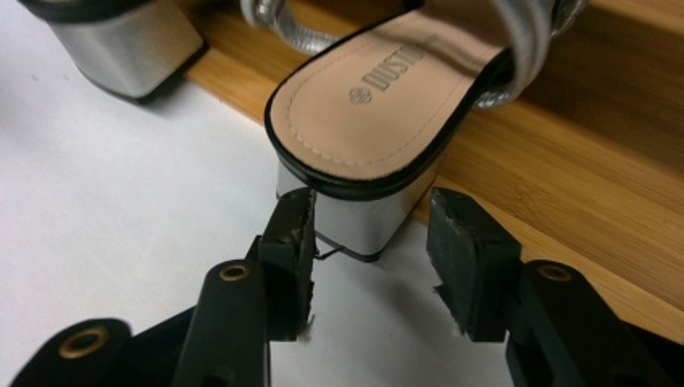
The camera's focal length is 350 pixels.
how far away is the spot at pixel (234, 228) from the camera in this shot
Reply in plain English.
Close to 155 mm.
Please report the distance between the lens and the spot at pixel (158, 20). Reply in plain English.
I'd say 156 mm.
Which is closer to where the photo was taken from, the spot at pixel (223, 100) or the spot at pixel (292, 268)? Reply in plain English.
It's the spot at pixel (292, 268).
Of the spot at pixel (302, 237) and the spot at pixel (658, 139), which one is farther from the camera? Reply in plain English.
The spot at pixel (658, 139) is the more distant one.
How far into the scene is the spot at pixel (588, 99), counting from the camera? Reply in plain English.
Looks like 169 mm.
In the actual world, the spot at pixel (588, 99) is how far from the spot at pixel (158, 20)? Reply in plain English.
Close to 205 mm.
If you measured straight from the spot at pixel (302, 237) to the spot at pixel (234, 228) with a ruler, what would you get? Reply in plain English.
Roughly 88 mm in a straight line.
